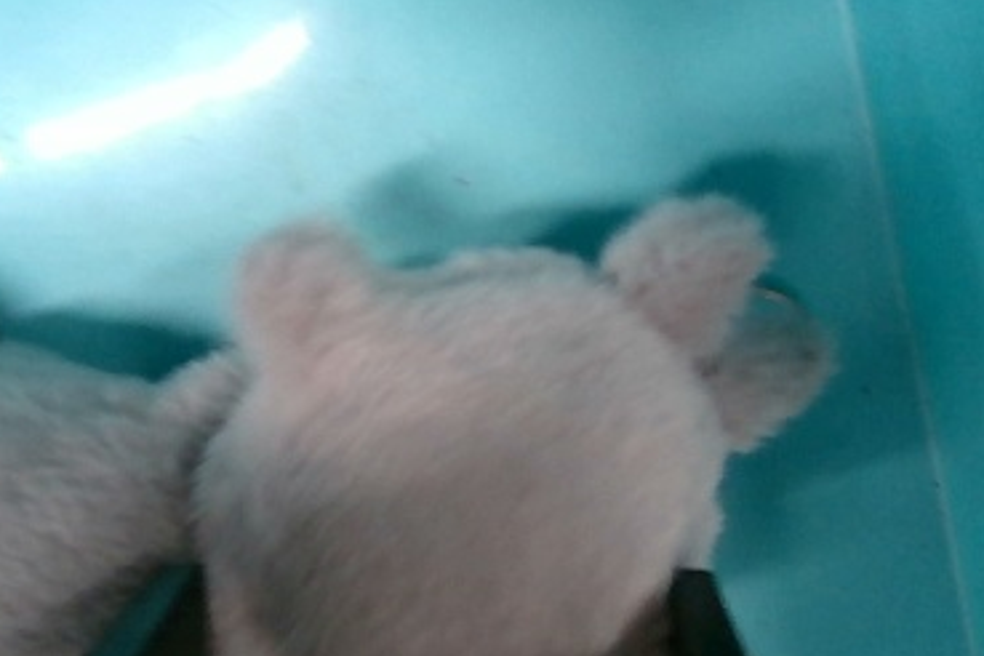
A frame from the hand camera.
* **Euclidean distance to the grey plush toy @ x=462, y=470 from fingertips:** 4.4 cm
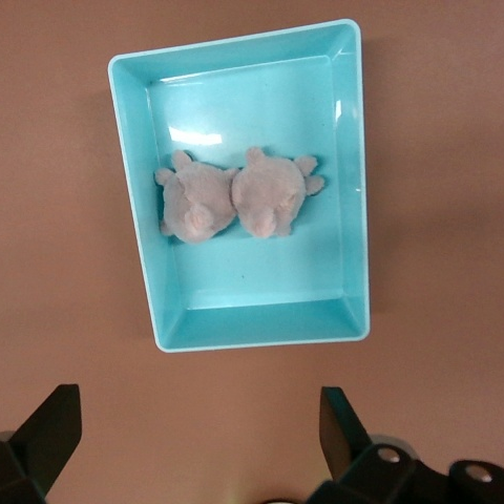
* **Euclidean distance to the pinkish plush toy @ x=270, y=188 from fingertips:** 31.2 cm
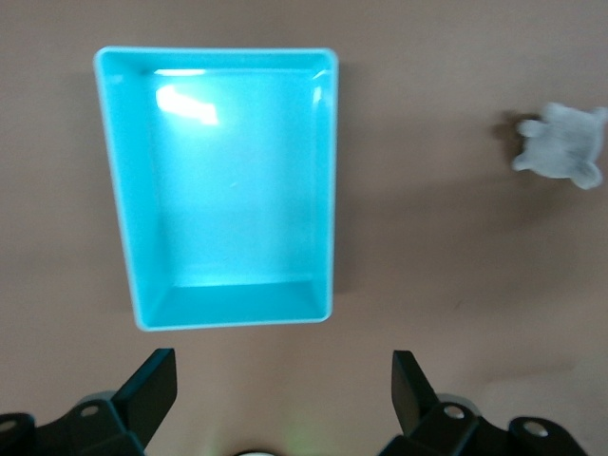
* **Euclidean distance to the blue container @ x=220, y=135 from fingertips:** 38.9 cm
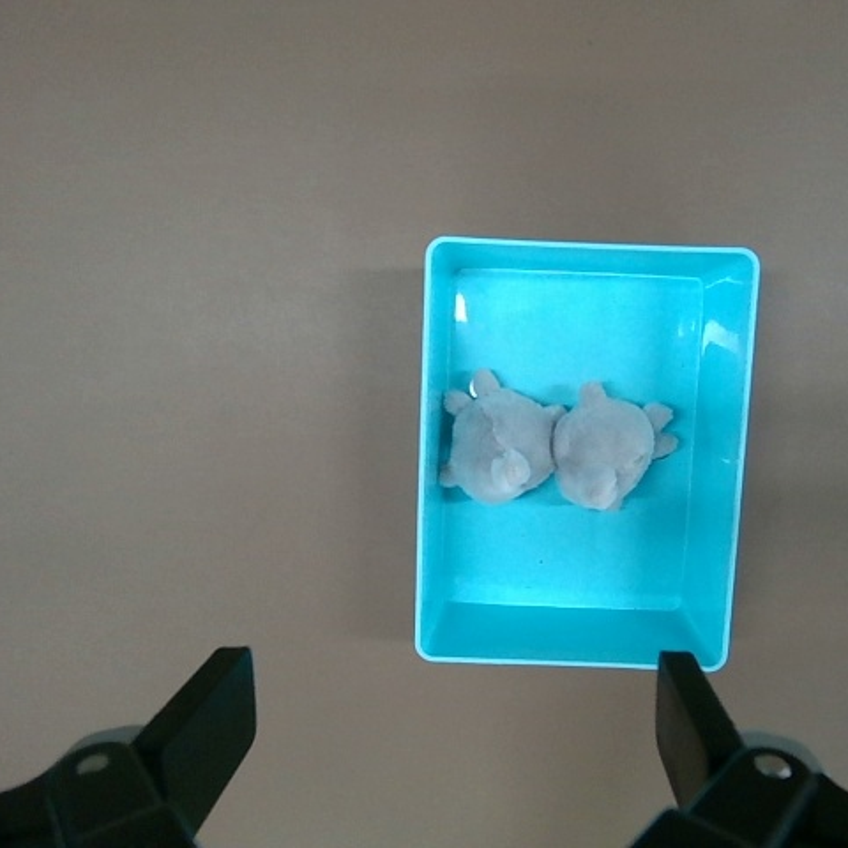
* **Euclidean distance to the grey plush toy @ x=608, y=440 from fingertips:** 38.9 cm
